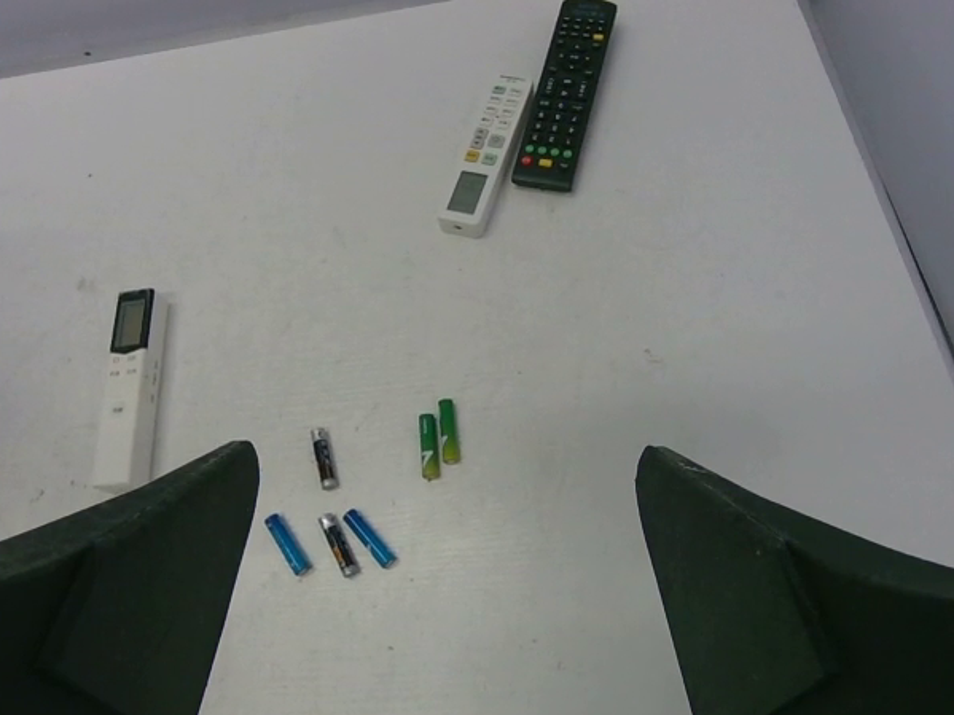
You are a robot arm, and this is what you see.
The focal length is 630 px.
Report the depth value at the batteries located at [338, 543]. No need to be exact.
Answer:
40 cm.
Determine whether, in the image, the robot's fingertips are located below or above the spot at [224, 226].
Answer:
Below.
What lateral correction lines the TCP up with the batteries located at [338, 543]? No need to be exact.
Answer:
7 cm to the left.
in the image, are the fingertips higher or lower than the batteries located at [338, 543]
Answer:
Higher.
